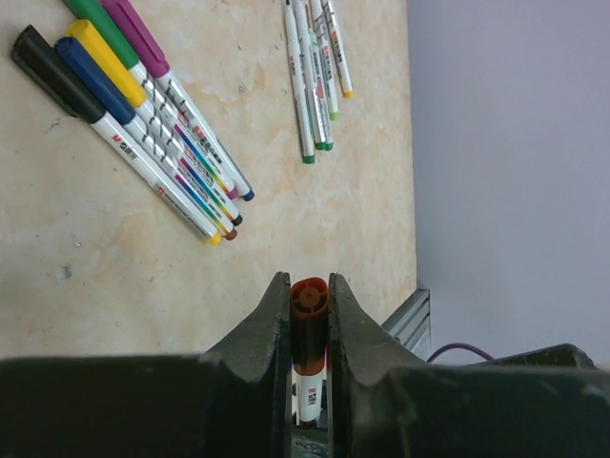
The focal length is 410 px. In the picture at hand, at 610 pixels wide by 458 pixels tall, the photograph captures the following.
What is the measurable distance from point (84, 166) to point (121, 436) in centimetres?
18.7

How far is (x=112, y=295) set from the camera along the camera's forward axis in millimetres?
203

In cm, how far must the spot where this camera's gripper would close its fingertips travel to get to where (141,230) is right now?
11.3

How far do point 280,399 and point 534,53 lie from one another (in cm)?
72.3

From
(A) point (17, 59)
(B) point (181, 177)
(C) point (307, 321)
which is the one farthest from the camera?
(B) point (181, 177)

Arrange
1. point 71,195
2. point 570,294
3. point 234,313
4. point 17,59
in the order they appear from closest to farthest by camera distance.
point 17,59, point 71,195, point 234,313, point 570,294

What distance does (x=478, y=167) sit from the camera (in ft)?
2.270

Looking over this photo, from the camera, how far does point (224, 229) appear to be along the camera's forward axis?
0.854 feet

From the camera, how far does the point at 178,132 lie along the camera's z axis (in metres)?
0.230

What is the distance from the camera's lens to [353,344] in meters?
0.083

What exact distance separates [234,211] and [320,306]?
16.1 cm

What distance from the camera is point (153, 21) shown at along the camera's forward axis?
222 millimetres

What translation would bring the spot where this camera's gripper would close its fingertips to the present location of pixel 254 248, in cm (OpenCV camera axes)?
(-3.9, -0.5, 15.6)

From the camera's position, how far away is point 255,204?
30.5cm

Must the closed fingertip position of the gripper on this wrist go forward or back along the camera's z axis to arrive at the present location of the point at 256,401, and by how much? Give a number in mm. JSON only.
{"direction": "back", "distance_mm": 100}

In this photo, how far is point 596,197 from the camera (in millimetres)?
610

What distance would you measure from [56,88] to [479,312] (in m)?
0.727

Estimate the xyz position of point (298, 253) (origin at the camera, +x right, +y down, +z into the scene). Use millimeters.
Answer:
(-5, 21, 359)

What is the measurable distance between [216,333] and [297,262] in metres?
0.111

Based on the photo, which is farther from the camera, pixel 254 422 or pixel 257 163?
pixel 257 163

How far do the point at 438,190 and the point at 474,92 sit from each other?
0.173m

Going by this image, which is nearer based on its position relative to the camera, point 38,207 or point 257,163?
point 38,207

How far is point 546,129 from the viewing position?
63.2cm

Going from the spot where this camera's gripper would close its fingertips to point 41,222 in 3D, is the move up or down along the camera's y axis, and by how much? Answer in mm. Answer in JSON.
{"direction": "up", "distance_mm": 22}

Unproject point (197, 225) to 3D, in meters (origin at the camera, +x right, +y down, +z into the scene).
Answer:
(-0.063, -0.002, 0.242)

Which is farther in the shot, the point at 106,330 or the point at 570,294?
the point at 570,294

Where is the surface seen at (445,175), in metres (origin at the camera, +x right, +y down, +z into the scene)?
(0.248, -0.095, 0.722)
